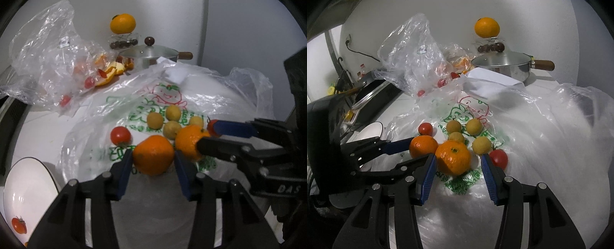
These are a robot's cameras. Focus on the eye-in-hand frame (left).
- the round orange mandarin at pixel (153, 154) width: 4.3 centimetres
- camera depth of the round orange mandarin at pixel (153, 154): 10.6 centimetres
